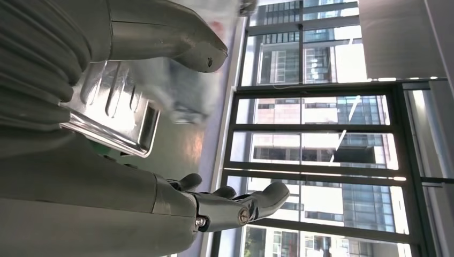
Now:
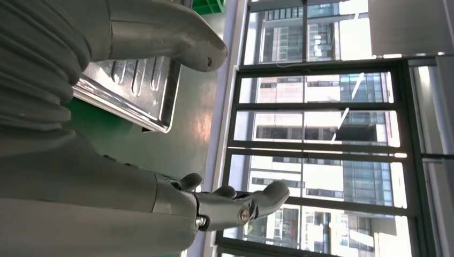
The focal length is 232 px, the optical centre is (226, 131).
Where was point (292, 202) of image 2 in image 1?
[290, 226]
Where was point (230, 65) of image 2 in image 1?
[227, 86]
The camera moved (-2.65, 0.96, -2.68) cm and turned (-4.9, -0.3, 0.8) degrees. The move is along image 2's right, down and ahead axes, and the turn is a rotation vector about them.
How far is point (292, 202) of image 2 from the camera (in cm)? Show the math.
Same point in image 1: (290, 226)
Lens distortion: small
Corrected for the turn = (290, 226) rotated by (4.9, 0.3, -0.8) degrees = (290, 203)
Shift in x = 290 - 292 = -2 px, too small to triangulate
Depth ~ 312.5 cm
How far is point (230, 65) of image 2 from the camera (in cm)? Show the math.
Same point in image 1: (227, 86)
Lens distortion: small
Corrected for the turn = (227, 86) rotated by (4.9, 0.3, -0.8) degrees = (227, 65)
Shift in x = 227 - 230 = -3 px, too small to triangulate
Depth ~ 370.7 cm
